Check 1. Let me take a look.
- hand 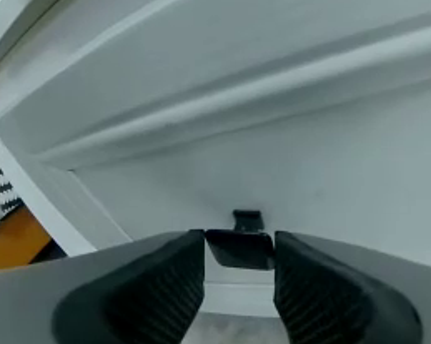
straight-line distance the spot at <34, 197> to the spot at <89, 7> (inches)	22.6
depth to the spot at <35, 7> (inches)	9.5
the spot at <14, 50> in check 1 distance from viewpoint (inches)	13.0
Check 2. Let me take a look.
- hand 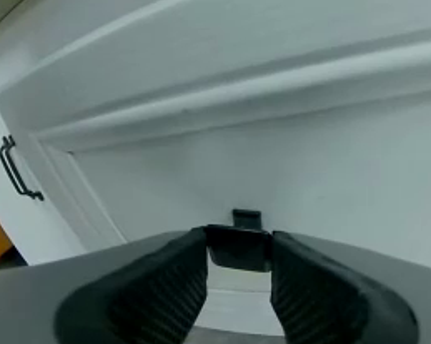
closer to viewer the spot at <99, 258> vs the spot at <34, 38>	spot at <99, 258>
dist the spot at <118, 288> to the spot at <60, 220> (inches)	17.7
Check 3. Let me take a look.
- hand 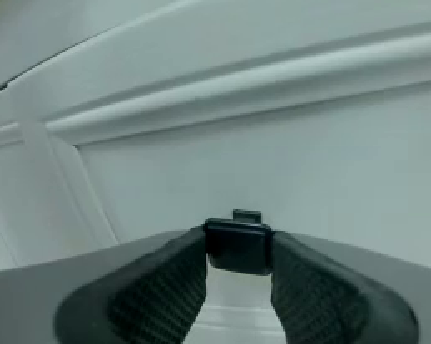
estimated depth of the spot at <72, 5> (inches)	4.7
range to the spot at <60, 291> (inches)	2.5
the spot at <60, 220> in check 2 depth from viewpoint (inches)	17.1
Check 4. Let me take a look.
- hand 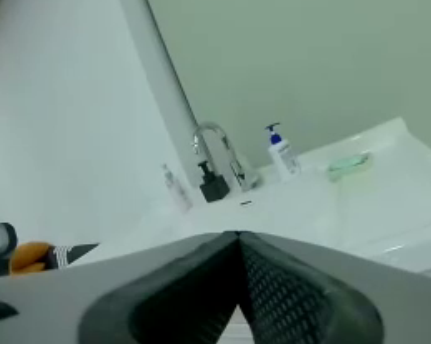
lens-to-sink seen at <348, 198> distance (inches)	18.7
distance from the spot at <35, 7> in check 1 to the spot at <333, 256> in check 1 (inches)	15.5
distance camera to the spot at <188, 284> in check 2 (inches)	4.2
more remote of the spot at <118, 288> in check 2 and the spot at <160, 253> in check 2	spot at <160, 253> in check 2
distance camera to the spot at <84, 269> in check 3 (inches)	3.0
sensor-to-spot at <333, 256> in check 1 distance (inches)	3.3
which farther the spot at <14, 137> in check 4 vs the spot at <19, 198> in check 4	spot at <19, 198> in check 4
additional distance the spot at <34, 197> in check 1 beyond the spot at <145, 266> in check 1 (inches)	21.2
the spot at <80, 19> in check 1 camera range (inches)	10.1
